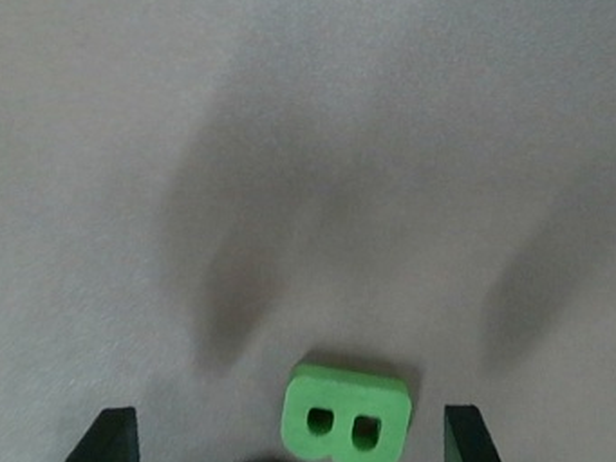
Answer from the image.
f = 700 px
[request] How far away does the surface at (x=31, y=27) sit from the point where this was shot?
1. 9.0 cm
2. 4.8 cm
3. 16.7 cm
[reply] 3
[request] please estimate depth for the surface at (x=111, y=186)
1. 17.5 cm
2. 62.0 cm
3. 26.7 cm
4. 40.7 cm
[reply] 1
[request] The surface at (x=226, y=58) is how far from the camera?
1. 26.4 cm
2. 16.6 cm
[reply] 2
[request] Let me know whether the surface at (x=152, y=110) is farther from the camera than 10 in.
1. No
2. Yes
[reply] 1
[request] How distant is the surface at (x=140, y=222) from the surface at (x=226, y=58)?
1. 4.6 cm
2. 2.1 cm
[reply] 1
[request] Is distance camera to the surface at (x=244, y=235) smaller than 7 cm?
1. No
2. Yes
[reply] 1
